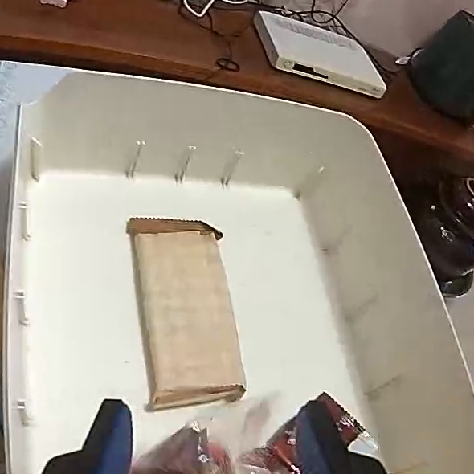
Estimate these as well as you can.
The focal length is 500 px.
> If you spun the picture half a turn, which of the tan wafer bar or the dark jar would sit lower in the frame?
the dark jar
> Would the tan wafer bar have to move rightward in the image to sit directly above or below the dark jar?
yes
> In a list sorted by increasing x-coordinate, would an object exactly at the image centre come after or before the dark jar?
before
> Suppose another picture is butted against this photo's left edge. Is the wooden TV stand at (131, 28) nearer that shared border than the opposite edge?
yes
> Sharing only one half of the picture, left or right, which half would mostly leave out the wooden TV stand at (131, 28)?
right
